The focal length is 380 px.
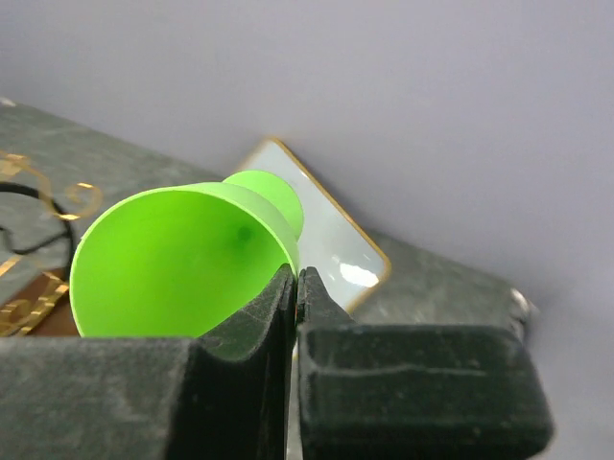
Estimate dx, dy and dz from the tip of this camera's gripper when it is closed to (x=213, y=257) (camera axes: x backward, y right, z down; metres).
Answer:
(-0.057, -0.052, 0.000)

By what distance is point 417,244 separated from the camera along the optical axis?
0.692 meters

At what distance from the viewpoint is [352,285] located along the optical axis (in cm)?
52.7

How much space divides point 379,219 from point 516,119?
296 millimetres

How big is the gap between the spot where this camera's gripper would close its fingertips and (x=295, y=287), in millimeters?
24

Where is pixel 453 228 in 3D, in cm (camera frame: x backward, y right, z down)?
(-62.1, 22.9, 0.2)

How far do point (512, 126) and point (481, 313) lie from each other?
331 mm

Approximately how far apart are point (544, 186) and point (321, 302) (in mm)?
483

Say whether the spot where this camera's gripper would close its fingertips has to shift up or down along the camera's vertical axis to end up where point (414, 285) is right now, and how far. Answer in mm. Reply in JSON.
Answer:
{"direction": "down", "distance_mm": 83}

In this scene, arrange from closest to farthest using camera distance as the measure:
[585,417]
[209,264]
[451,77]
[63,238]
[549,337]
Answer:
[209,264] < [451,77] < [585,417] < [549,337] < [63,238]

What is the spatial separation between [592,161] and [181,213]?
460mm

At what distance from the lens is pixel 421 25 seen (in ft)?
1.293

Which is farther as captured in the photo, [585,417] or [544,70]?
[585,417]

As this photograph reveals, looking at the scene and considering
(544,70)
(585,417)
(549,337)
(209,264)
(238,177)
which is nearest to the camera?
(209,264)

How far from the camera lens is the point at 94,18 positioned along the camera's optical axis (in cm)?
55.9

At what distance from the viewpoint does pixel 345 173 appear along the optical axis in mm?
620

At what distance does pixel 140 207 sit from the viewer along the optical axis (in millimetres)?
150

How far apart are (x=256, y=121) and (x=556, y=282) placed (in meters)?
0.548

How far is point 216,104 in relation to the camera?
1.990ft

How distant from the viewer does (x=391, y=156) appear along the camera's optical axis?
0.552m

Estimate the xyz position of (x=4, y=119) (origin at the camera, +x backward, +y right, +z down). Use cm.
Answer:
(-79.6, -66.1, -23.1)

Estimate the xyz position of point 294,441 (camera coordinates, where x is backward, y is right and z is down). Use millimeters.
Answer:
(-507, -27, 290)

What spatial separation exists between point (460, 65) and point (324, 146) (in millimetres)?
235

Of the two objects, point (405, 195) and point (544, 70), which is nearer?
point (544, 70)

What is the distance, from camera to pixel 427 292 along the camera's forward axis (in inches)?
25.46

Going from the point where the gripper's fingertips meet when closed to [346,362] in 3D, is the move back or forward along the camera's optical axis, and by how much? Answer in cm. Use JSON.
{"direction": "back", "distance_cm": 11.3}

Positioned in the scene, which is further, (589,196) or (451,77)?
(589,196)
